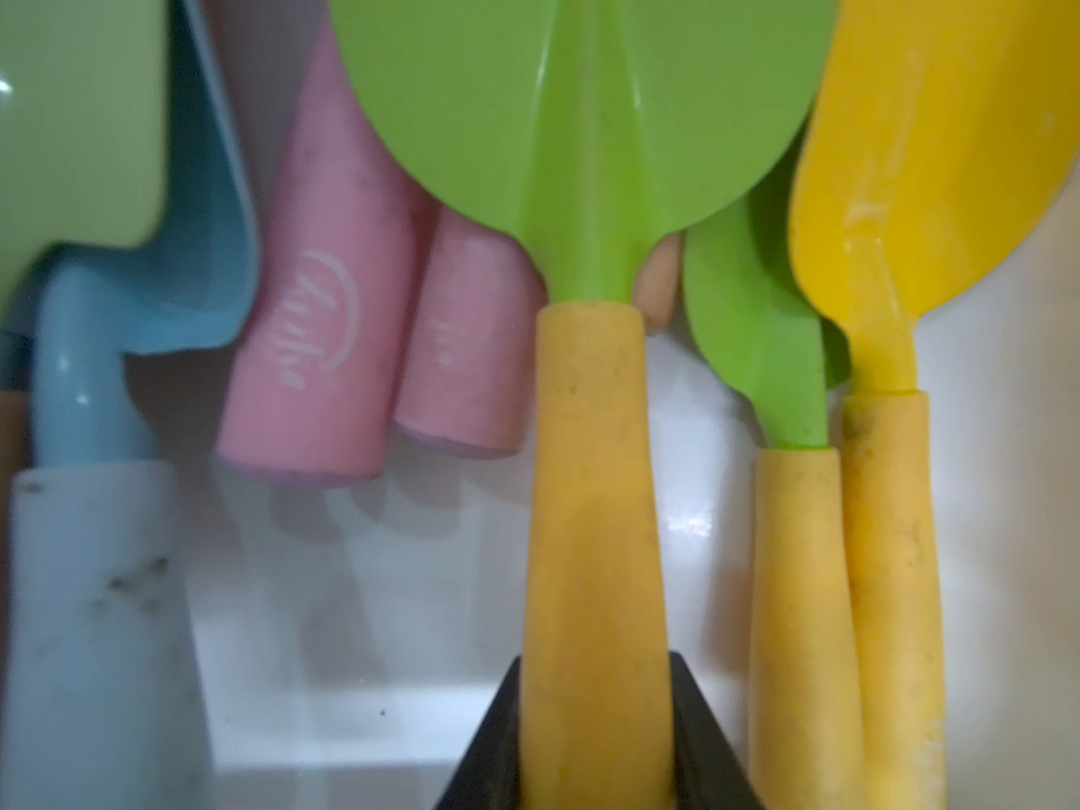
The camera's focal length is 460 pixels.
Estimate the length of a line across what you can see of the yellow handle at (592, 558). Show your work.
Actual size ≈ 1.9 cm
Edge pixels: (528, 558), (659, 558)
Apparent size = 659 − 528 = 131 px
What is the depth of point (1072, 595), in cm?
9.3
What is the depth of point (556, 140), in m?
0.07
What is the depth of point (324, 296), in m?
0.07
